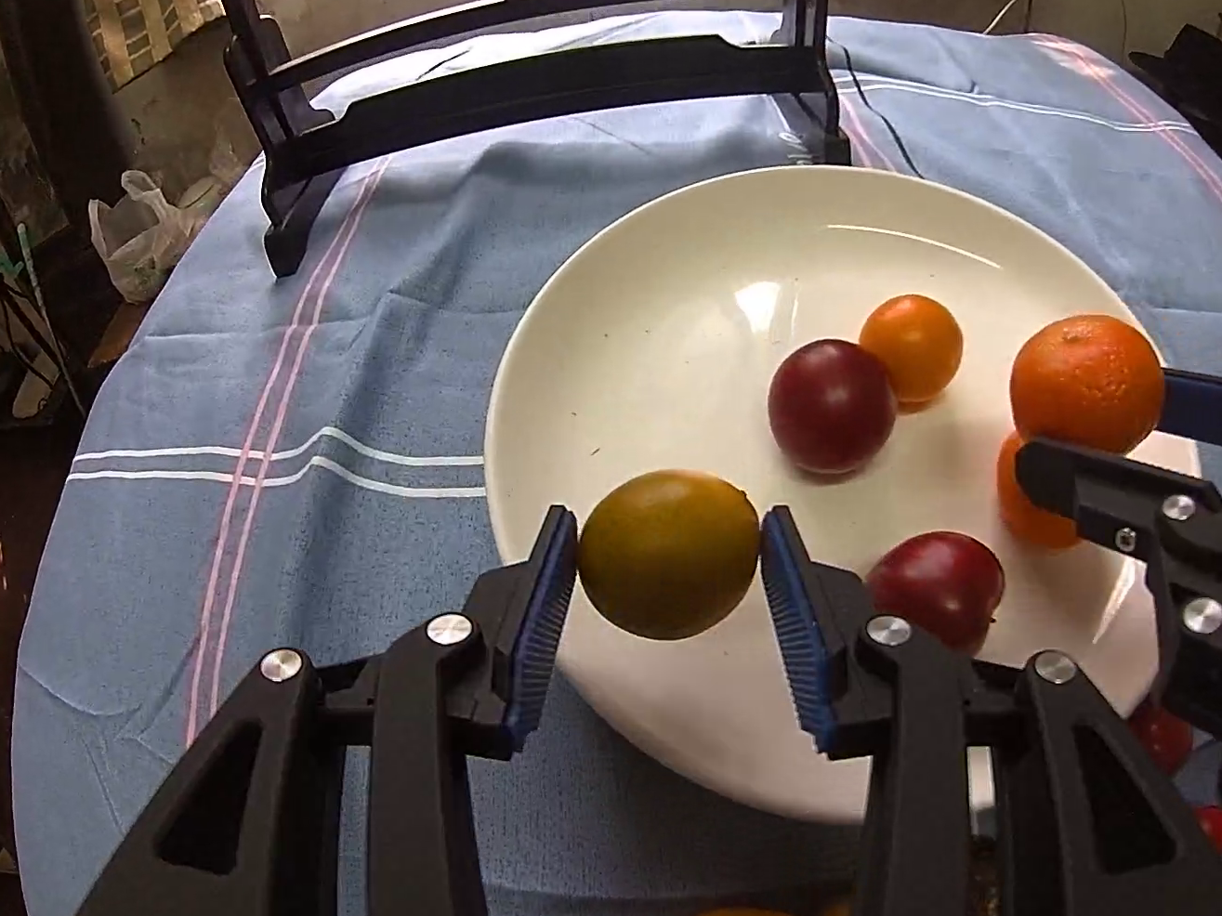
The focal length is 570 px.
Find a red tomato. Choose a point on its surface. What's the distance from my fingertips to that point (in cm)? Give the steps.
Where the fingertips would meet: at (664, 530), depth: about 13.1 cm
Red tomato: at (831, 401), depth: about 16.3 cm
Ahead = object depth - fingertip depth = 16.3 - 13.1 = 3.2 cm
Right of the fingertips: about 4.9 cm
Down from the fingertips: about -2.9 cm
Straight-line distance = sqrt(ahead^2 + right^2 + down^2) = sqrt(3.2^2 + 4.9^2 + (-2.9)^2) = 6.5 cm
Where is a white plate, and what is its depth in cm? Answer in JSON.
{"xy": [645, 355], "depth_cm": 21.8}
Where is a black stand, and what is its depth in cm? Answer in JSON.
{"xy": [309, 145], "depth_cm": 30.3}
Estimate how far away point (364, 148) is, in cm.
31.1
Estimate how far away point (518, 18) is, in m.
0.267
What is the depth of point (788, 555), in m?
0.100
